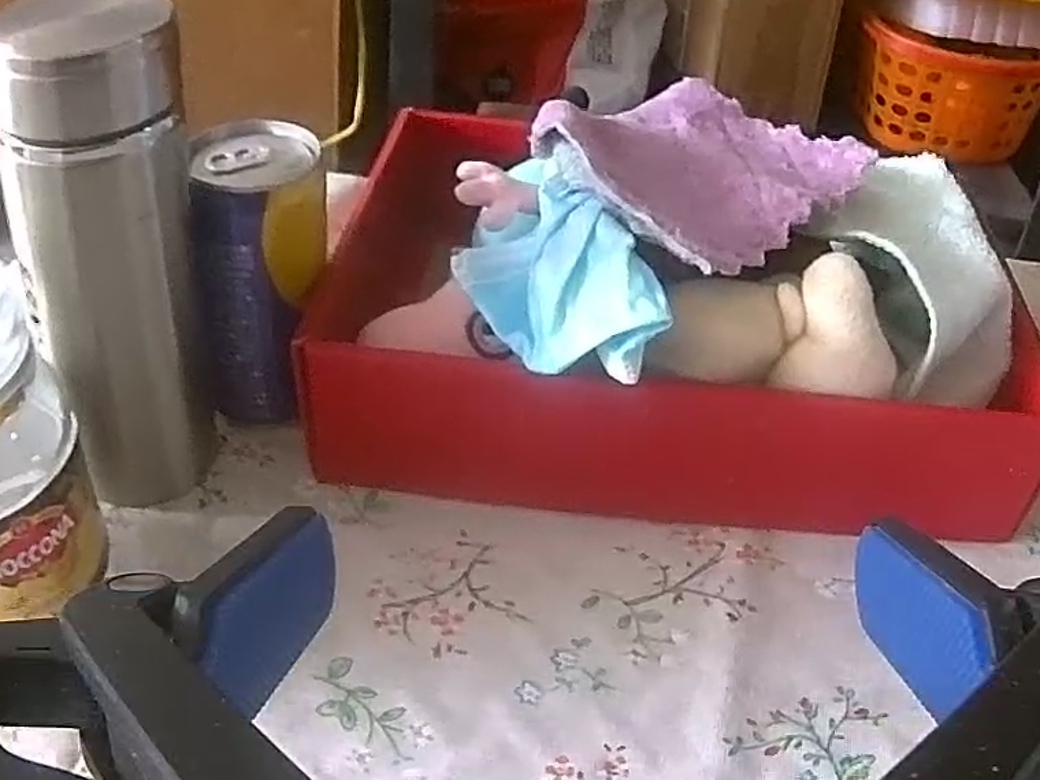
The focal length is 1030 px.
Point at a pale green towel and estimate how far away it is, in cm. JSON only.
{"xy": [940, 249], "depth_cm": 38.8}
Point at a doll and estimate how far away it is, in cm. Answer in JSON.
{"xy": [723, 331], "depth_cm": 34.8}
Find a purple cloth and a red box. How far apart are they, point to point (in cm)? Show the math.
Purple cloth: at (715, 174), depth ~ 37.8 cm
Red box: at (673, 456), depth ~ 36.0 cm
Gap in the image plane ~ 10.3 cm
Depth gap = 37.8 - 36.0 = 1.8 cm
Straight-line distance = sqrt(gap in the image plane**2 + depth gap**2) = sqrt(10.3**2 + 1.8**2) = 10.5 cm
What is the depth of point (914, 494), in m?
0.368
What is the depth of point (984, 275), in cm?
37.9
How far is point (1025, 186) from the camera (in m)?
0.906
